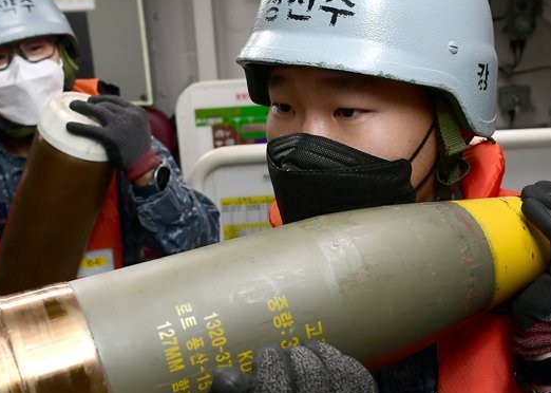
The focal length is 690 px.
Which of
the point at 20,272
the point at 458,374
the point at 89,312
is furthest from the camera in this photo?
the point at 20,272

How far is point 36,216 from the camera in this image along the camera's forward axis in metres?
1.37

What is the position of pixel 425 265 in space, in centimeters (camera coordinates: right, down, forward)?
(19, 9, 88)

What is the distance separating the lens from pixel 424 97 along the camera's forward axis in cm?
109

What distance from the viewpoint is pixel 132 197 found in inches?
71.1

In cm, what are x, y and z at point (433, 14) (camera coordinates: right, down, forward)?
(24, -28, 108)

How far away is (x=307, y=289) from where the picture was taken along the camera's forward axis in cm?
80

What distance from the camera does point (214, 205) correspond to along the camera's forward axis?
7.56 ft

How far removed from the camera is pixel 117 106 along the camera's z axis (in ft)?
5.40

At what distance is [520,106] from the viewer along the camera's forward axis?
4332 millimetres

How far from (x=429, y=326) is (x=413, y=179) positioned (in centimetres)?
27

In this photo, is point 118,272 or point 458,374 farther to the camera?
point 458,374

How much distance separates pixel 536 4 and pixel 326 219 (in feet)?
12.1

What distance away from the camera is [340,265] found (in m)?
0.83

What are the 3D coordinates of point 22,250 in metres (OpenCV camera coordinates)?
(-0.50, 0.11, 1.35)

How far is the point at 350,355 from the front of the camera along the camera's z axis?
0.83m

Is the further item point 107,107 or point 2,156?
point 2,156

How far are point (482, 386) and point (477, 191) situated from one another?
1.01 feet

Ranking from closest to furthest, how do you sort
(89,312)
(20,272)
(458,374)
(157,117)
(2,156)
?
(89,312) → (458,374) → (20,272) → (2,156) → (157,117)

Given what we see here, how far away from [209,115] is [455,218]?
2.42 metres

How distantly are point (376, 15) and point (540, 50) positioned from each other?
367cm

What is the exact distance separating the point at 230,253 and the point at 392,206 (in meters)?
0.26

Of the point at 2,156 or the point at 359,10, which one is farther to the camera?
the point at 2,156
